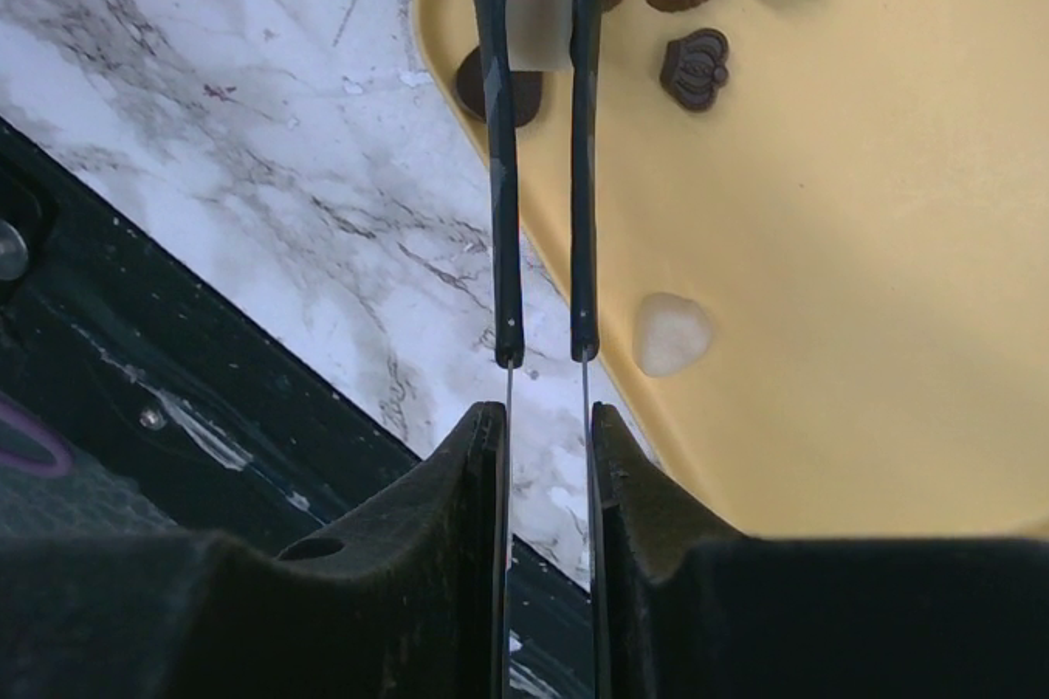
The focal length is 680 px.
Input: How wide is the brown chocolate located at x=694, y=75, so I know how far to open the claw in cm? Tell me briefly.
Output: Probably around 2.1 centimetres.
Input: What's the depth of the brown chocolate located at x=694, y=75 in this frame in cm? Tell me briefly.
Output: Estimated at 22.1 centimetres.
